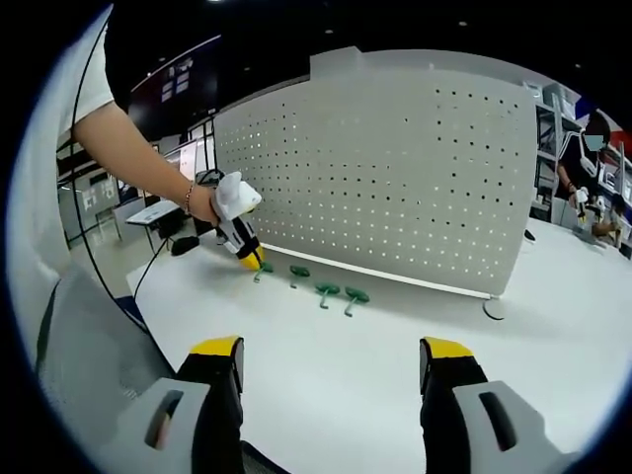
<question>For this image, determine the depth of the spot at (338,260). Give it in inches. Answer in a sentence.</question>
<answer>The camera sees the spot at (338,260) at a depth of 16.9 inches.</answer>
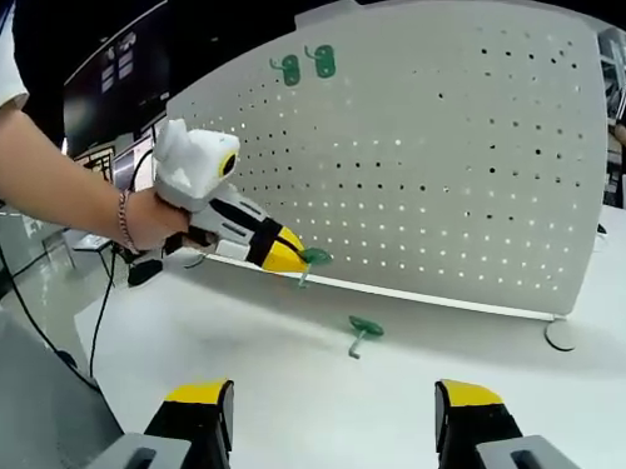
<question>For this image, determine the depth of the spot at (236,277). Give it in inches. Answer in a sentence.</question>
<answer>The camera sees the spot at (236,277) at a depth of 18.7 inches.</answer>
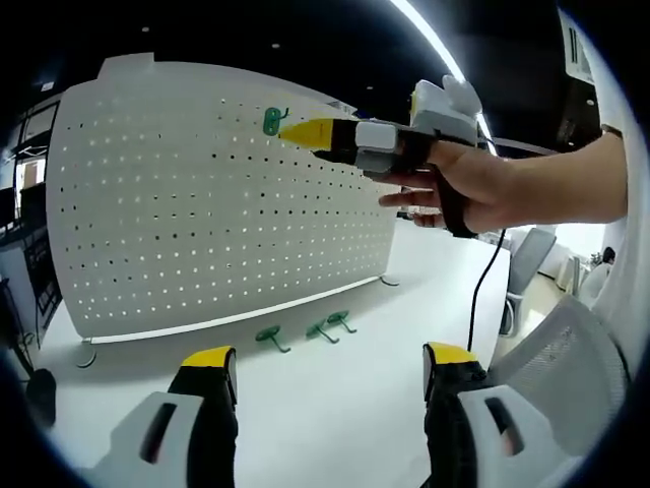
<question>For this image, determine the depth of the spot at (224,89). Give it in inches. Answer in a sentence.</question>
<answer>The camera sees the spot at (224,89) at a depth of 8.0 inches.</answer>
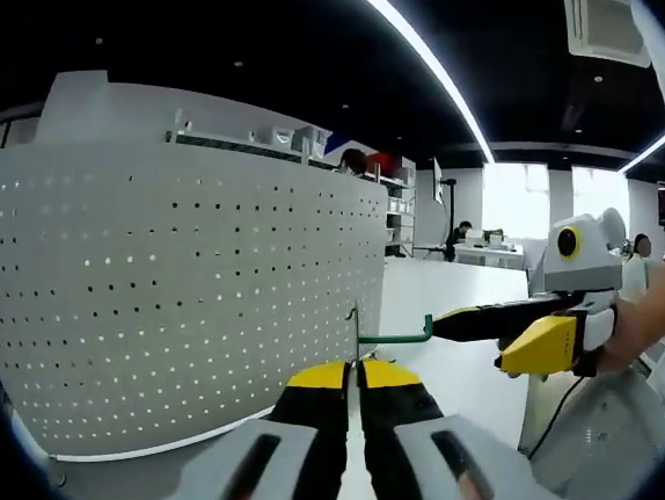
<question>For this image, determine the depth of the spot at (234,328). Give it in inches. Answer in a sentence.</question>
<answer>The camera sees the spot at (234,328) at a depth of 10.9 inches.</answer>
